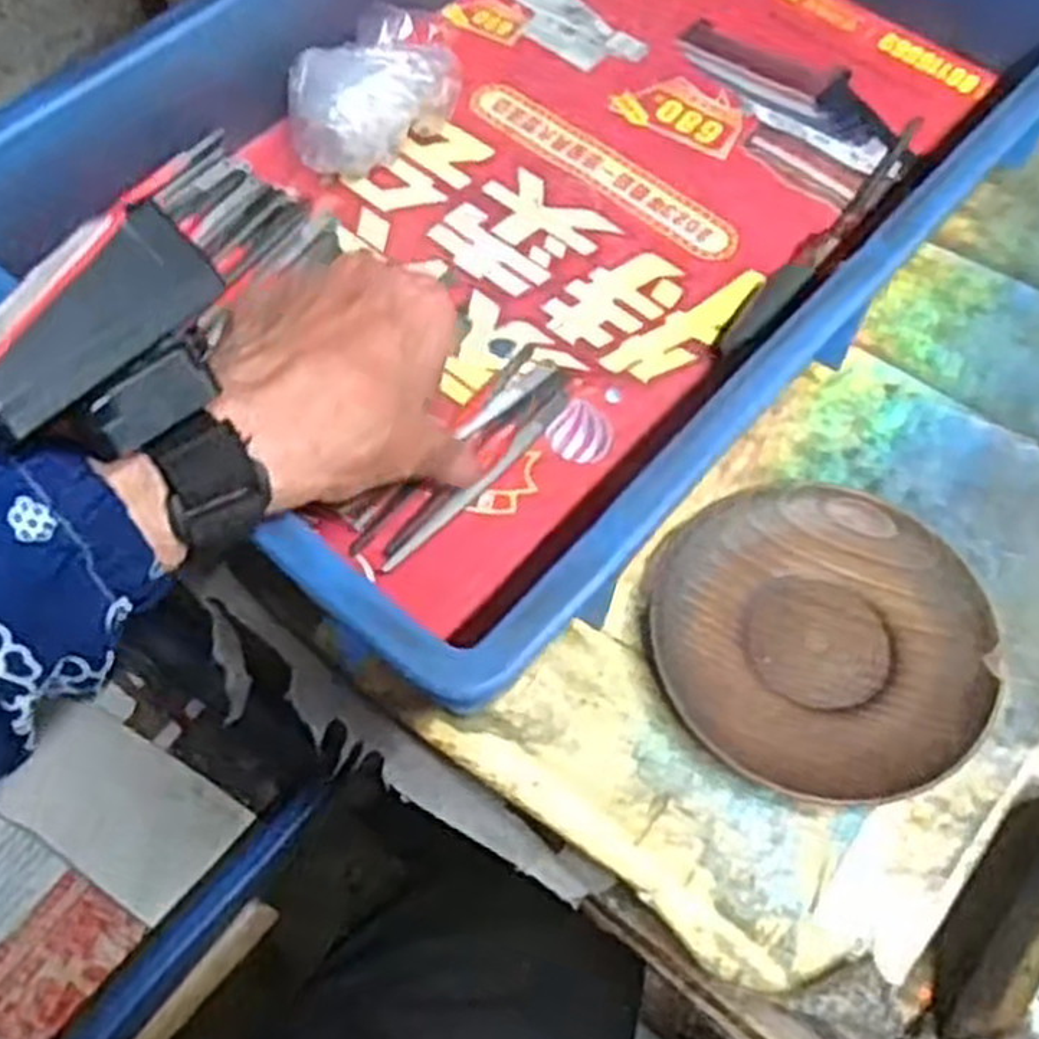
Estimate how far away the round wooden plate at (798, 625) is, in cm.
40.1
